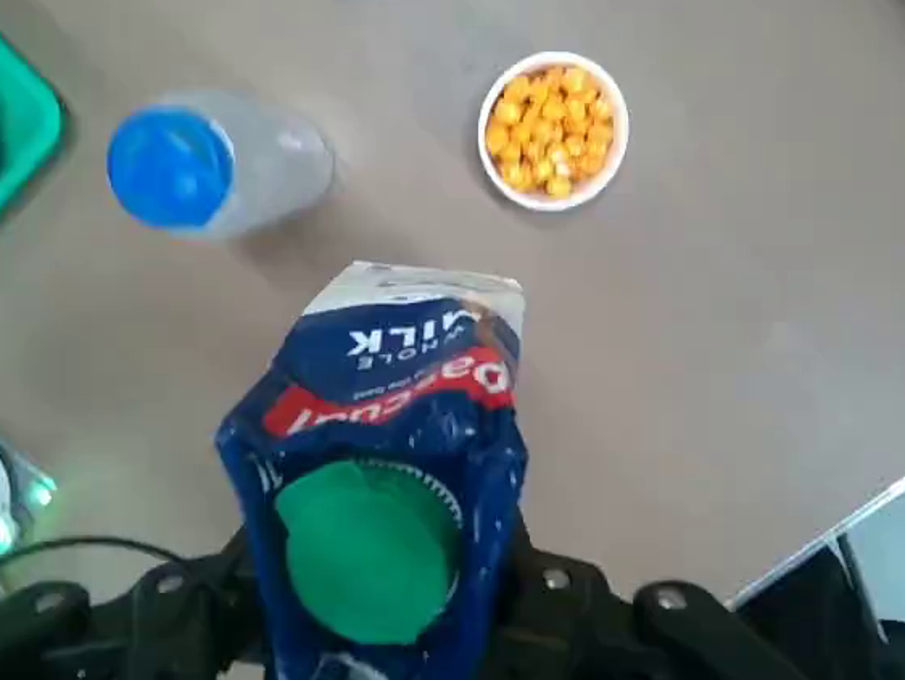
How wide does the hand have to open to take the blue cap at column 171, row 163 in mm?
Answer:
64 millimetres
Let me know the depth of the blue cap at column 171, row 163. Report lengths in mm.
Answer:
317 millimetres
